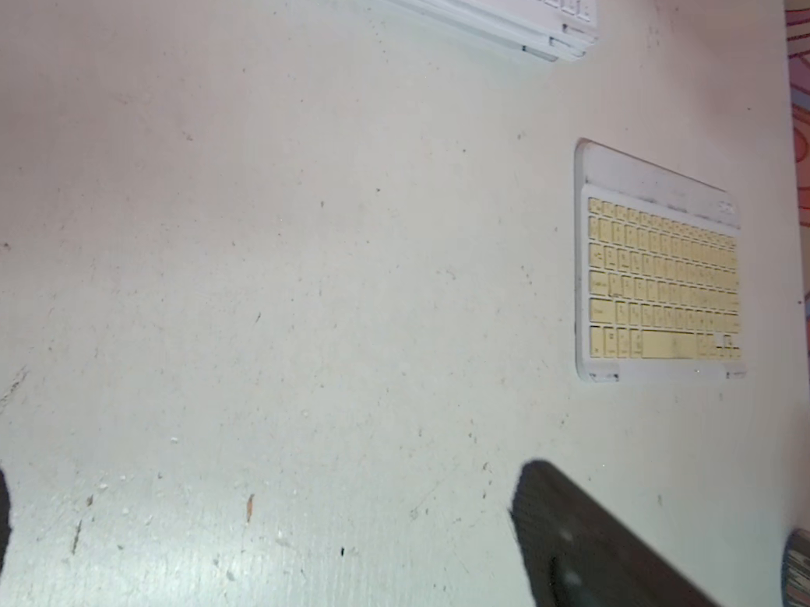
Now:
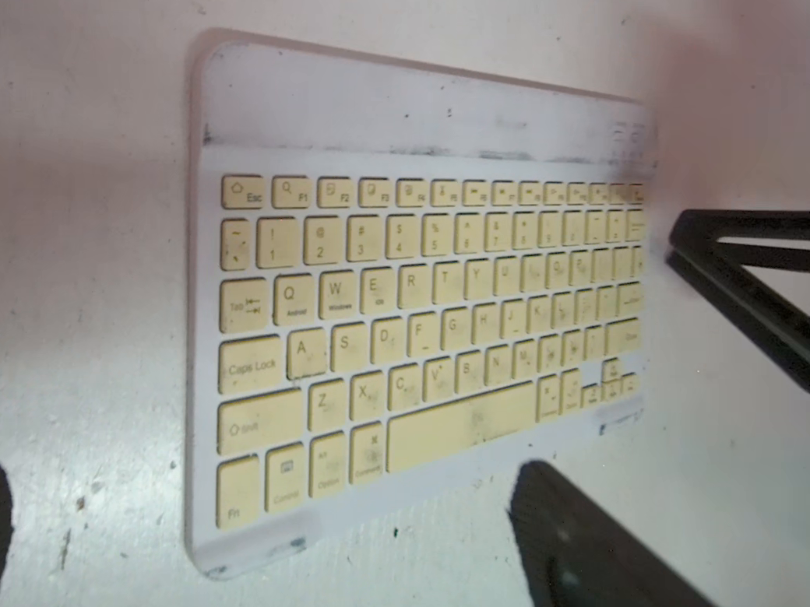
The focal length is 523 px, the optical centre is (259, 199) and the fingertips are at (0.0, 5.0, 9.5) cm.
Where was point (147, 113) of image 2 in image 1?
[150, 208]
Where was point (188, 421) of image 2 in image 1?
[173, 440]
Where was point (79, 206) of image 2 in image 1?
[99, 273]
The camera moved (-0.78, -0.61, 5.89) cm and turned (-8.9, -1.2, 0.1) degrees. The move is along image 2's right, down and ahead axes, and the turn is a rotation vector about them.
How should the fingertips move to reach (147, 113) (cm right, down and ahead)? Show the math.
In image 1: (150, 208)
Lens distortion: small, but non-square pixels can throw off triangulation
Estimated depth ~ 14.2 cm
Right of the camera = (x - centre x) * depth / focal length = (147 - 259) * 14.2 / 523 = -3.0 cm
Down from the camera = (y - centre y) * depth / focal length = (113 - 199) * 14.2 / 523 = -2.3 cm
Offset = (right, down, depth) - fingertips = (-3.0, -2.3, 14.2) - (0.0, 5.0, 9.5) = (-3.0, -7.3, 4.7) cm
Is that point where the fingertips would close? no
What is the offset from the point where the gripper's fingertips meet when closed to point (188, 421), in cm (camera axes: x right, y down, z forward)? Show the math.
In image 1: (173, 440)
Lens distortion: small
With the camera's turn undone = (173, 440) rotated by (8.9, 1.2, -0.1) degrees = (189, 347)
Disparity in y = 347 - 421 = -74 px
Pixels from centre = 347 - 199 = 148 px
Depth = (focal length * move down - pixels from centre * move ahead) / disparity = (523 * (-0.61) - 148 * 5.89) / (-74) = (-319.03 - 871.72) / (-74) = -1190.75 / (-74) = 16.1 cm
Right of the camera ~ -2.2 cm
Down from the camera ~ 6.4 cm
Offset = (right, down, depth) - fingertips = (-2.2, 6.4, 16.1) - (0.0, 5.0, 9.5) = (-2.2, 1.4, 6.6) cm
Is that point where the fingertips would close? no
